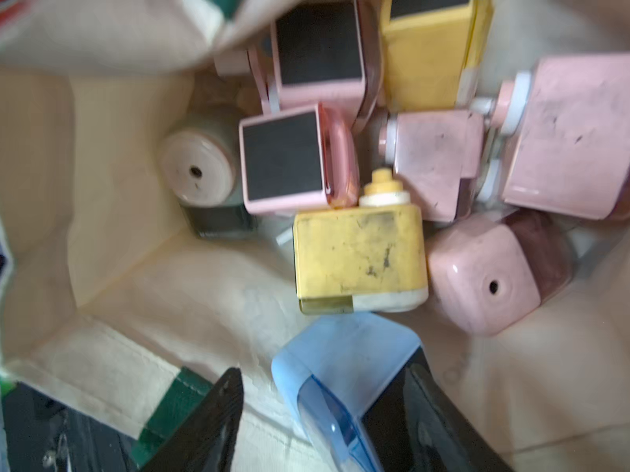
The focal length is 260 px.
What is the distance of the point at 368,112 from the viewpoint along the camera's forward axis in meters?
0.166

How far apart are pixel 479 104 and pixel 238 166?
0.167 meters

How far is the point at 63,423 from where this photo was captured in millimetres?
263

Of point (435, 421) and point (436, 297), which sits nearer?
point (435, 421)

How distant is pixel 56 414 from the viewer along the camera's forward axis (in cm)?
26.7

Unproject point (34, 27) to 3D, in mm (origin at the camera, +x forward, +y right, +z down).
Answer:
(66, -68, -47)

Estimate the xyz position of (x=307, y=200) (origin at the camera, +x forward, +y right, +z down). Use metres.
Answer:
(0.149, -0.004, -0.019)

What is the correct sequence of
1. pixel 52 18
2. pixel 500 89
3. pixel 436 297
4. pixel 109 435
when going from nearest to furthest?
pixel 52 18
pixel 500 89
pixel 436 297
pixel 109 435

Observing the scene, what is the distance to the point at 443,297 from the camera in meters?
0.173

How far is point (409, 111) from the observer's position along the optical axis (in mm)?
189

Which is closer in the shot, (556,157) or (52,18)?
(52,18)

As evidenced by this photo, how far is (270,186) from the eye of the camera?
0.153 m

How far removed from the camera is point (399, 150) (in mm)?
190

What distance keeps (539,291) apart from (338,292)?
123 mm

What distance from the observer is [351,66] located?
0.149 m

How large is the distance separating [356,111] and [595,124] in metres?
0.119

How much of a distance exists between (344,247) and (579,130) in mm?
131
